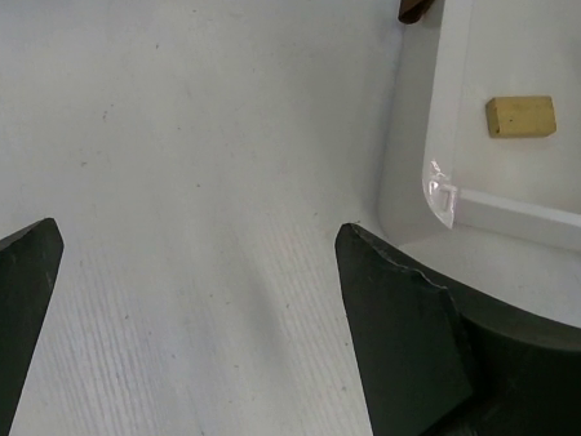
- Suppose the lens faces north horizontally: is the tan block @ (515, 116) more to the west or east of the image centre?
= east
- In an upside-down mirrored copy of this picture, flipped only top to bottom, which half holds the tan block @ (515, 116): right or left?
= right
